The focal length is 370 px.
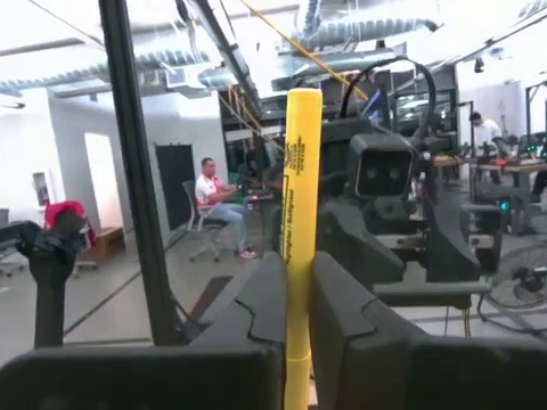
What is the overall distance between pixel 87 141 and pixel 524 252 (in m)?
5.668

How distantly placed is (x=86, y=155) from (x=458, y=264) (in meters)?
6.198

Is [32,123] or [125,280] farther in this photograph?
[32,123]

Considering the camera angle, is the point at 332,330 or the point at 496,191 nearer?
the point at 332,330

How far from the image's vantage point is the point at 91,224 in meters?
5.528

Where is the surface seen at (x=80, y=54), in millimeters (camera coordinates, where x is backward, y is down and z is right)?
(-4476, -1891, -2420)

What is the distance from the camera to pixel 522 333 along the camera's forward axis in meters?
2.524

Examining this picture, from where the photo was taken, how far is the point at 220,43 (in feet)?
10.641

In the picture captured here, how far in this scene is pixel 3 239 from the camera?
1.871 ft

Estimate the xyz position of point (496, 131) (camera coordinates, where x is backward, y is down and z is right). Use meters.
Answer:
(-5.475, -1.065, 3.225)

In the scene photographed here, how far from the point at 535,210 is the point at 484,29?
2.390 metres

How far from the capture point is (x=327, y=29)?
4576mm

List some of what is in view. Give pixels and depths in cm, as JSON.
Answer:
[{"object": "slim yellow highlighter marker", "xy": [301, 216], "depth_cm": 9.5}]

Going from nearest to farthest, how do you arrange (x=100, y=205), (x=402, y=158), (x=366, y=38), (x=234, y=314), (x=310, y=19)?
(x=234, y=314), (x=402, y=158), (x=310, y=19), (x=366, y=38), (x=100, y=205)

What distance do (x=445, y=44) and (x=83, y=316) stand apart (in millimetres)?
5712

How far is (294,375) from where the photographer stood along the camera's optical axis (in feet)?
0.316

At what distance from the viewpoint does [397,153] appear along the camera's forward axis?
0.994ft

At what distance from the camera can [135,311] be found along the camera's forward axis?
3.482m
